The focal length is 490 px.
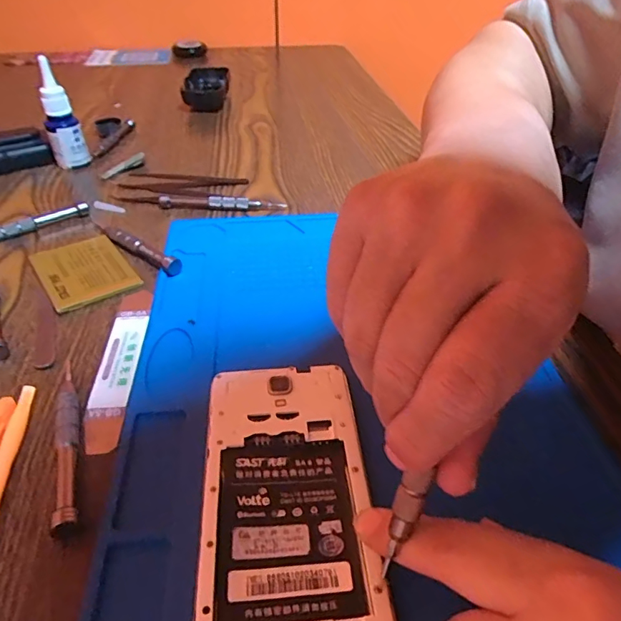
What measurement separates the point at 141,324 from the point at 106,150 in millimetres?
291

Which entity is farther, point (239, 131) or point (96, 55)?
point (96, 55)

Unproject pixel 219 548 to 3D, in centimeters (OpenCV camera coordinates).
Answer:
(-3.5, 9.2, 18.9)

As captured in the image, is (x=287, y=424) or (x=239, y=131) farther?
(x=239, y=131)

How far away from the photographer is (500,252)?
5.31 inches

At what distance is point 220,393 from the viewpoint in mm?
245

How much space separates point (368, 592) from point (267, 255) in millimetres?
237

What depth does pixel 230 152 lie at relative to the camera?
511 mm

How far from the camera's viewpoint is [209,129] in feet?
1.863

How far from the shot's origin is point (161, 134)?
557 millimetres

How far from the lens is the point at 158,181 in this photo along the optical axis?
0.444 meters

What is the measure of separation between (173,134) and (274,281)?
0.318 m

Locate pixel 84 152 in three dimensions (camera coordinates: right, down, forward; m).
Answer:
(-0.219, -0.153, 0.474)

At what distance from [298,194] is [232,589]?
13.01 inches

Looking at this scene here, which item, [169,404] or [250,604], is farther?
[169,404]

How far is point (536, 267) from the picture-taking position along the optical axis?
0.434ft

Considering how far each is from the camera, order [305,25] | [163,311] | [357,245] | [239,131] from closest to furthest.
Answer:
[357,245] < [163,311] < [239,131] < [305,25]

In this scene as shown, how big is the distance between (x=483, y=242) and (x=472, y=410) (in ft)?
0.152

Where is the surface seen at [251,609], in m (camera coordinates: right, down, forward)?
(-0.021, 0.107, 0.174)

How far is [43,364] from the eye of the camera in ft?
0.894

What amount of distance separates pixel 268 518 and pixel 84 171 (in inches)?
15.91

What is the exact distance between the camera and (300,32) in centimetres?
88.8

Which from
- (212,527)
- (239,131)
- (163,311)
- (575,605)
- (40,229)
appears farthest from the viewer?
(239,131)
